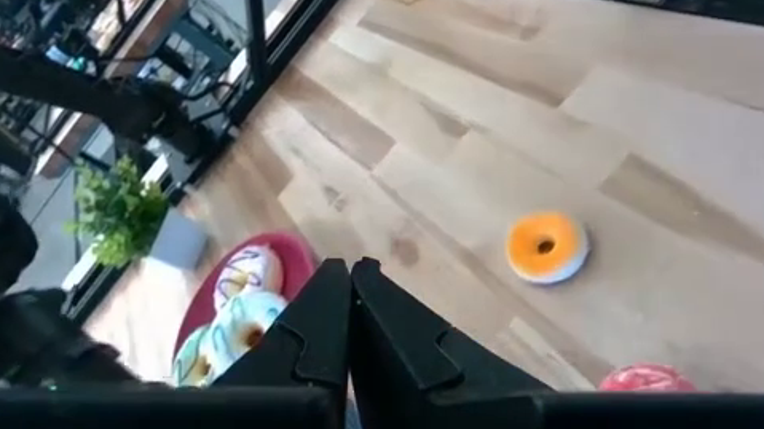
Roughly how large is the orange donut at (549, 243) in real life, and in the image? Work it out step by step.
Actual size ≈ 4.7 cm
Opposite edges: (547, 212), (547, 283)
Size in the image = 283 - 212 = 71 px
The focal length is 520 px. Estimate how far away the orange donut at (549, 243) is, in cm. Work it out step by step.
Distance = focal length · actual size / size in the image = 520 · 4.7 / 71 = 34.4 cm
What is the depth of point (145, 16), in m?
1.68
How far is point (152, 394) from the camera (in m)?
0.04
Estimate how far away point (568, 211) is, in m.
0.34
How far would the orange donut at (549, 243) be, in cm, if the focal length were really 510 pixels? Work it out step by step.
Distance = focal length · actual size / size in the image = 510 · 4.7 / 71 = 33.8 cm
